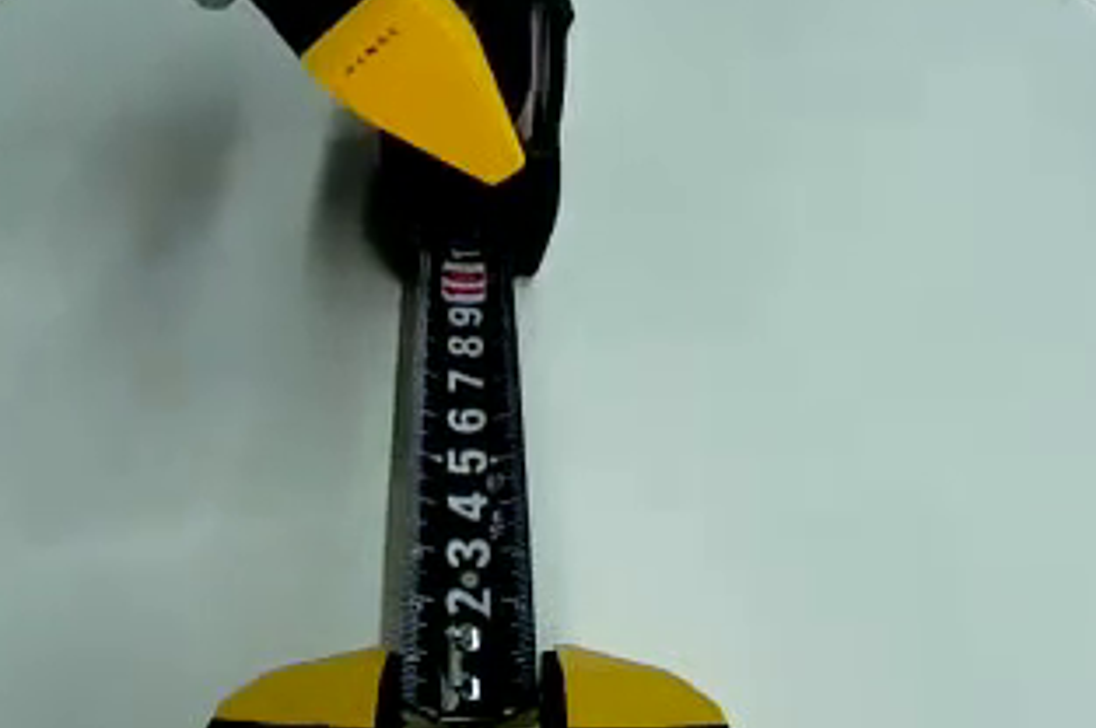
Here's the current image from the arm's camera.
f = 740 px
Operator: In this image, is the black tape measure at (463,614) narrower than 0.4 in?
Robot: nope
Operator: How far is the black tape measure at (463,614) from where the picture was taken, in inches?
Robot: 4 in
